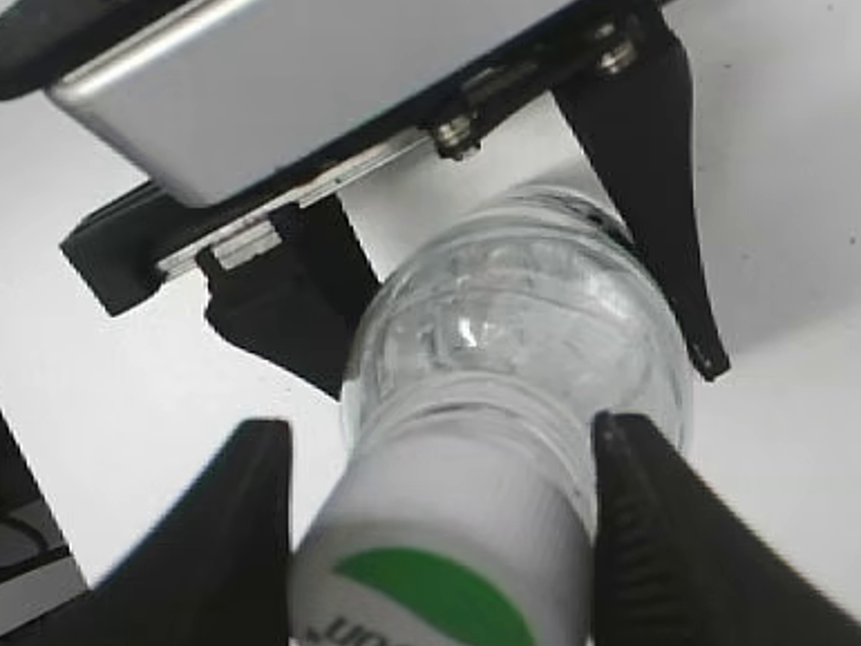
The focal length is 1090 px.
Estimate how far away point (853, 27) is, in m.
0.267
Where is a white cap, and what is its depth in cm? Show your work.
Position in the image: (439, 600)
Opposite edges: (293, 567), (587, 612)
Apparent size = √((587 - 293)² + (612 - 567)²) = 297 px
Physical size ≈ 3.0 cm
Depth = focal length × physical size / apparent size = 1090 × 3.0 / 297 = 11.0 cm
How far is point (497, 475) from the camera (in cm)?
11.2
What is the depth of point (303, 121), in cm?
13.5
